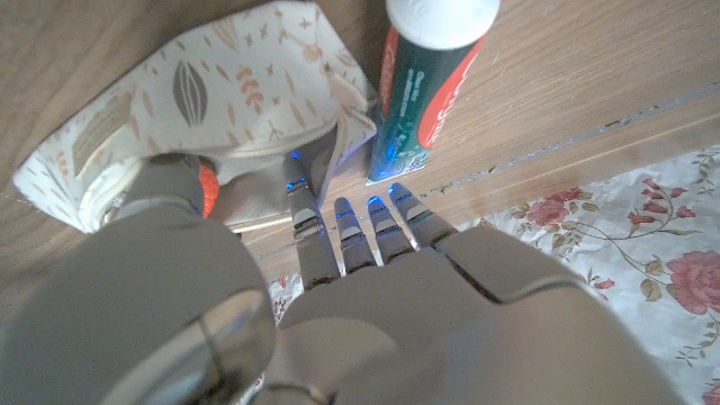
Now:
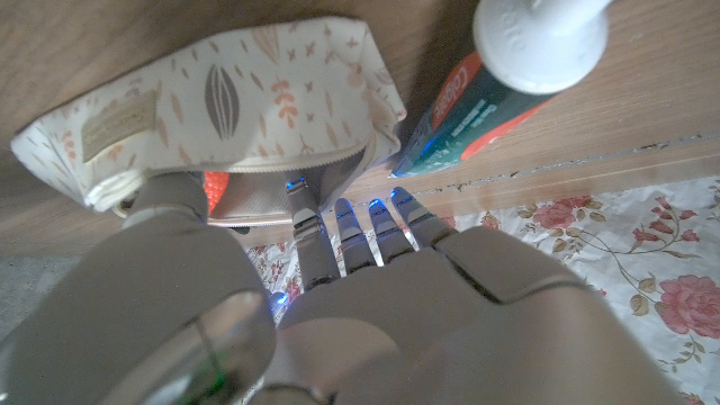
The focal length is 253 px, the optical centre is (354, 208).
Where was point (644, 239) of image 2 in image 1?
[640, 221]
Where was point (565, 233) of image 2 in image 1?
[561, 227]
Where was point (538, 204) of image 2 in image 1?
[529, 202]
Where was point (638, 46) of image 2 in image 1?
[555, 19]
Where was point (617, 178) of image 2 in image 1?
[597, 164]
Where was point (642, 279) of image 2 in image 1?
[648, 262]
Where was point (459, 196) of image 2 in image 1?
[448, 201]
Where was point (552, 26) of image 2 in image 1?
out of view
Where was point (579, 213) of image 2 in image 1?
[572, 205]
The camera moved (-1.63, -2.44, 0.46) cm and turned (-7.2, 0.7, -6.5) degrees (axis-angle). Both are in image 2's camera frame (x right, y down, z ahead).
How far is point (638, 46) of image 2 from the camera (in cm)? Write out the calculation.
Same point in image 1: (555, 19)
Lens distortion: small, but non-square pixels can throw off triangulation
Estimated depth ≈ 11.2 cm
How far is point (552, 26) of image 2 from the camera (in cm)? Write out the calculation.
Same point in image 1: out of view, so can't triangulate
Estimated depth ≈ 6.3 cm
